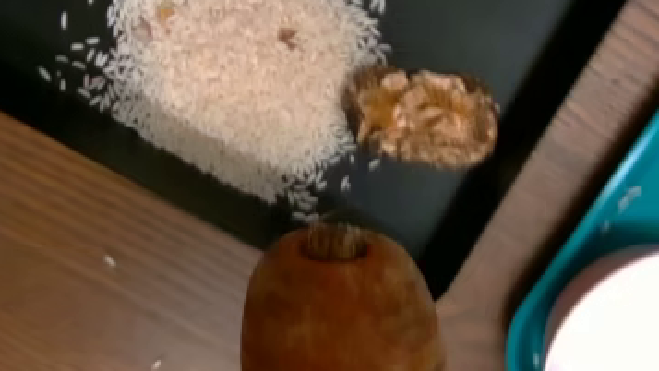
Estimate the distance from the camera to the spot at pixel column 347, row 6. I need it in centimetres. Measured from the camera, the spot at pixel column 347, row 6 is 27.2 centimeters away.
I want to know how far the spot at pixel column 311, row 133 is from the spot at pixel column 351, row 187. I need it in centimetres. A straight line from the spot at pixel column 311, row 133 to the spot at pixel column 351, row 187 would be 3.2 centimeters long.
What's the distance from my viewpoint to the spot at pixel column 311, row 133? I need it in centimetres. In this image, the depth of the spot at pixel column 311, row 133 is roughly 28.0 centimeters.
Depth reading at the spot at pixel column 351, row 320? I need it in centimetres. Along the camera's viewing axis, the spot at pixel column 351, row 320 is 7.0 centimeters out.
Is the spot at pixel column 296, row 368 more in the foreground than the spot at pixel column 351, row 187? yes
How far away from the viewer does the spot at pixel column 359, row 23 sit? I need it in centimetres. The range from the camera to the spot at pixel column 359, row 23 is 27.3 centimeters.
